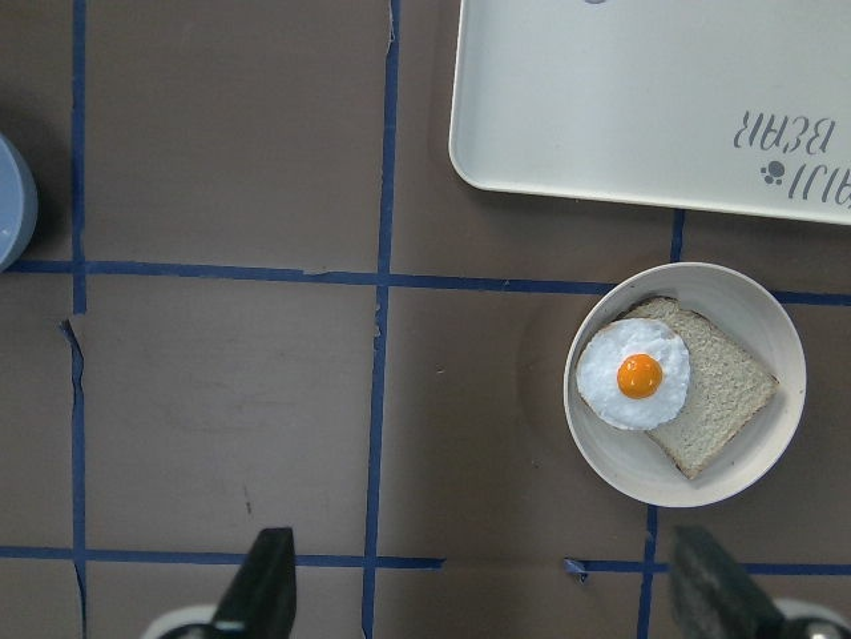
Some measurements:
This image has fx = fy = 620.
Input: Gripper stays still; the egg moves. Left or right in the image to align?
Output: left
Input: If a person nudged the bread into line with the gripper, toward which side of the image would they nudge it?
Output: left
